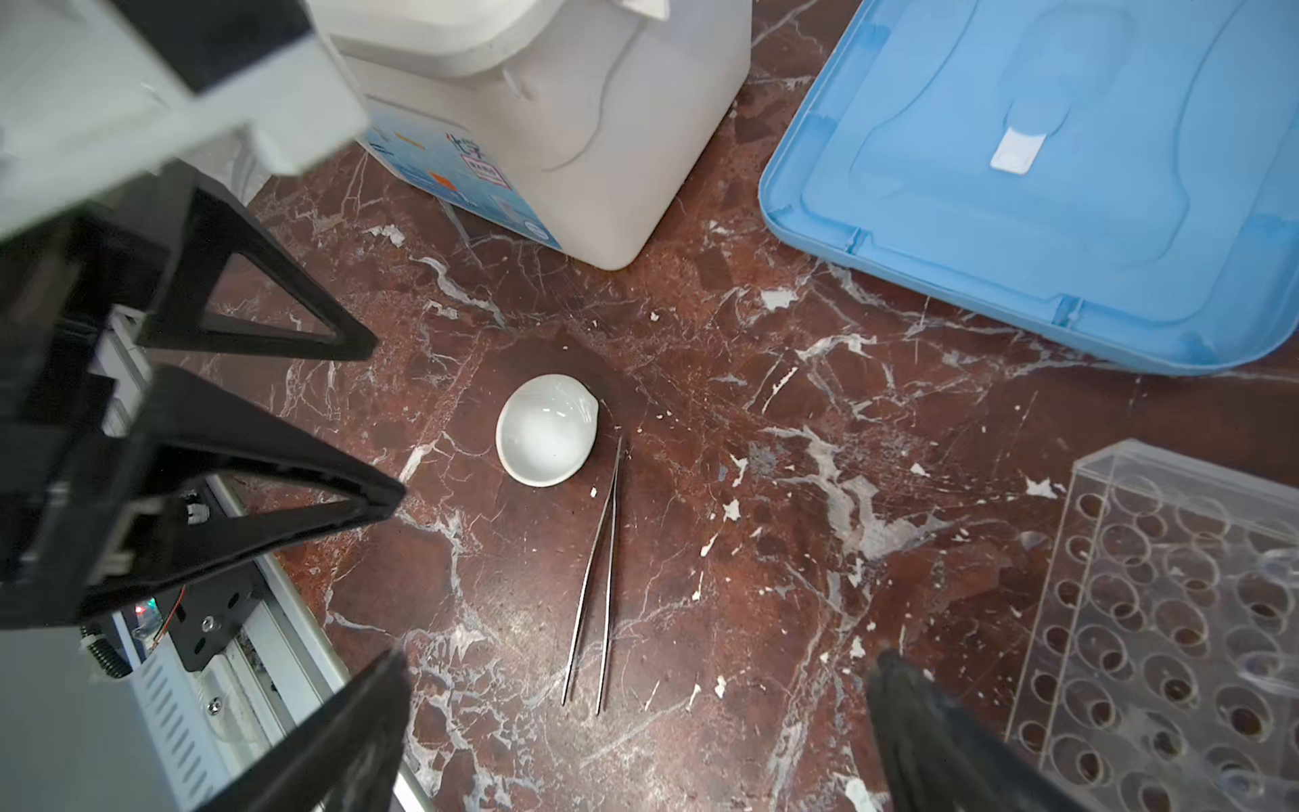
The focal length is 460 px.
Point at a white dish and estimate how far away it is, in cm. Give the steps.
Location: (548, 413)
Endpoints: (540, 486), (551, 374)
Size in the image = √((551 − 540)² + (486 − 374)²) = 113 px
True size ≈ 6.5 cm
Depth = focal length × true size ÷ size in the image = 460 × 6.5 ÷ 113 = 26.5 cm
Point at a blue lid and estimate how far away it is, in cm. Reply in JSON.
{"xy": [1039, 159], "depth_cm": 25.4}
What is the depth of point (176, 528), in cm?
12.7
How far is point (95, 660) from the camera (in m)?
0.354
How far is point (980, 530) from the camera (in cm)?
21.7
